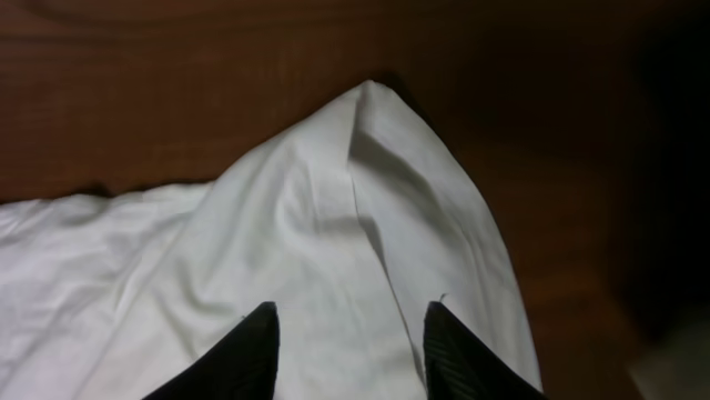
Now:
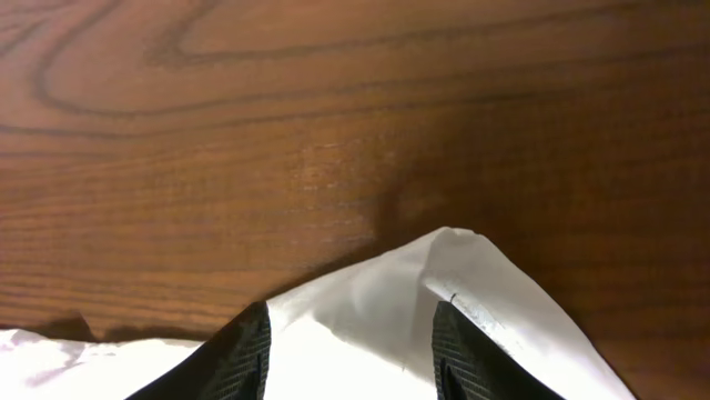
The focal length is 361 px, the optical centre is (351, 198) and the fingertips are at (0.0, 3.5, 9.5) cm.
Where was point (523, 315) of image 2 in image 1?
[418, 140]
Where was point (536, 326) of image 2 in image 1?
[425, 147]
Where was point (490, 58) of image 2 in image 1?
out of view
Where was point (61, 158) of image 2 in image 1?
[64, 61]
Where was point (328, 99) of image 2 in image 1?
[297, 13]
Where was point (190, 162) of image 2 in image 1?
[187, 62]
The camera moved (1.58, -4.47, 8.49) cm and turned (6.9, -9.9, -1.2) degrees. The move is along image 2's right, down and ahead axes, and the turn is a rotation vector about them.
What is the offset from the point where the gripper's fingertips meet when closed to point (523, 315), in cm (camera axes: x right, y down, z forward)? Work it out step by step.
In image 1: (418, 140)
Lens distortion: small
Corrected for the turn = (418, 140) rotated by (-6.9, 9.9, 1.2) degrees = (485, 184)
Disparity in y = 184 - 315 = -131 px
Pixels from centre = 184 - 198 = -14 px
Depth = (focal length * move down - pixels from centre * move ahead) / disparity = (361 * (-4.47) - (-14) * 8.49) / (-131) = (-1613.67 - (-118.86)) / (-131) = -1494.81 / (-131) = 11.4 cm
Right of the camera = (x - centre x) * depth / focal length = (523 - 351) * 11.4 / 361 = 5.4 cm
Down from the camera = (y - centre y) * depth / focal length = (315 - 198) * 11.4 / 361 = 3.7 cm
From the fingertips = (right, down, depth) - fingertips = (5.4, 3.7, 11.4) - (0.0, 3.5, 9.5) = (5.4, 0.2, 1.9) cm
Between the fingers? no
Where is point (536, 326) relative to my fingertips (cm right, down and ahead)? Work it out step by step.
In image 1: (425, 147)
Lens distortion: small
Corrected for the turn = (425, 147) rotated by (-6.9, 9.9, 1.2) degrees = (493, 192)
Disparity in y = 192 - 326 = -134 px
Pixels from centre = 192 - 198 = -6 px
Depth = (focal length * move down - pixels from centre * move ahead) / disparity = (361 * (-4.47) - (-6) * 8.49) / (-134) = (-1613.67 - (-50.94)) / (-134) = -1562.73 / (-134) = 11.7 cm
Right of the camera = (x - centre x) * depth / focal length = (536 - 351) * 11.7 / 361 = 6.0 cm
Down from the camera = (y - centre y) * depth / focal length = (326 - 198) * 11.7 / 361 = 4.1 cm
From the fingertips = (right, down, depth) - fingertips = (6.0, 4.1, 11.7) - (0.0, 3.5, 9.5) = (6.0, 0.6, 2.2) cm
Between the fingers? no
